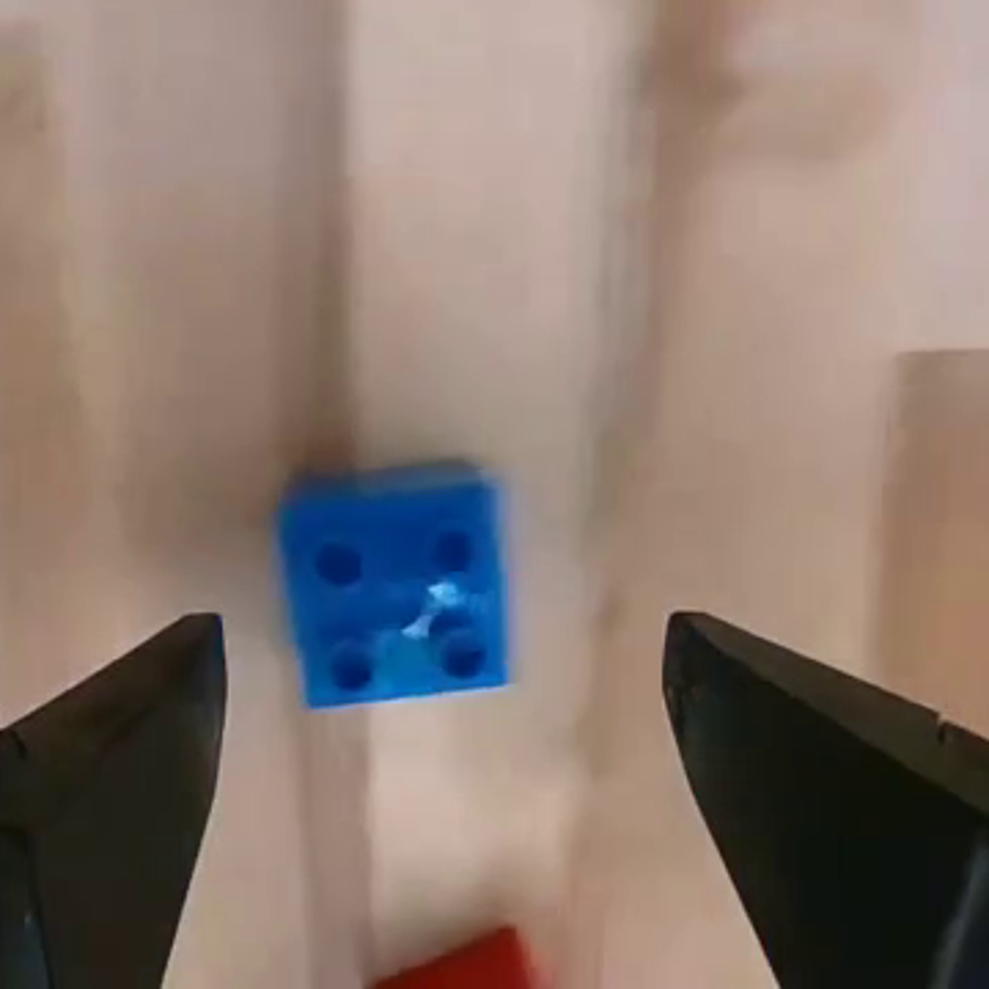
The small blue block located at (396, 583) is roughly 3.2 cm across.
The range from the camera to the small blue block located at (396, 583) is 12.8 cm.
